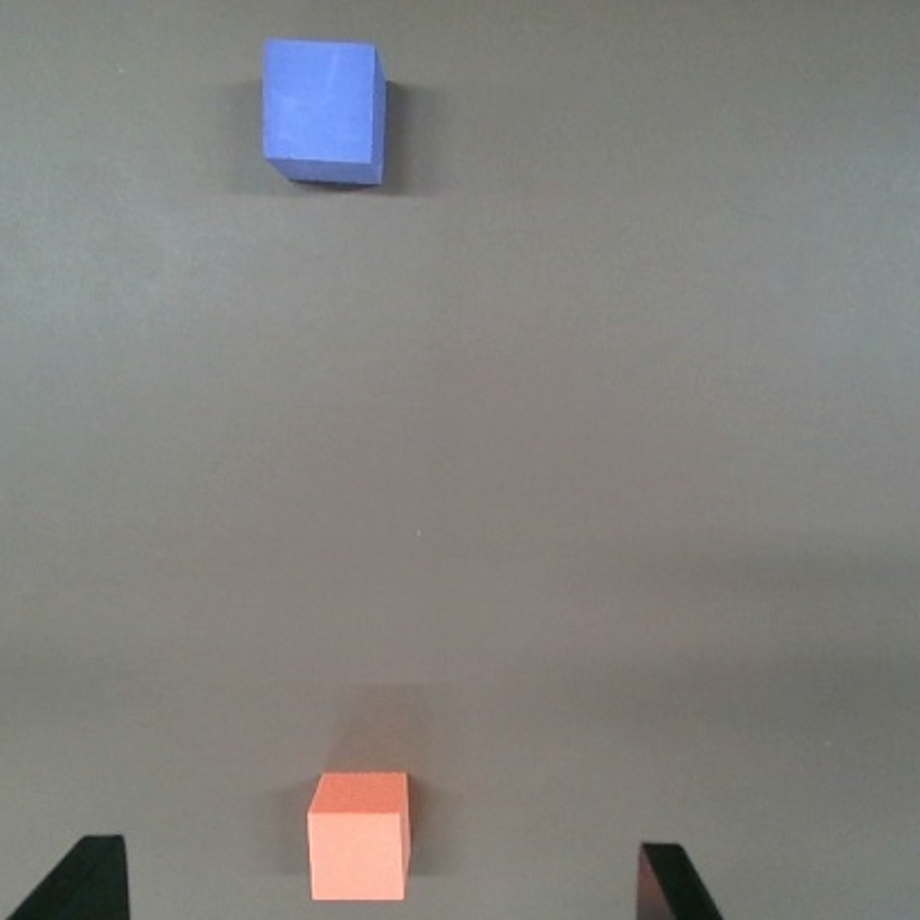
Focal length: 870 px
**The orange block seen at (362, 835): how wide?**
2.6 inches

**Which one is closer up, the purple block seen at (324, 111) or the orange block seen at (362, 835)?**
the purple block

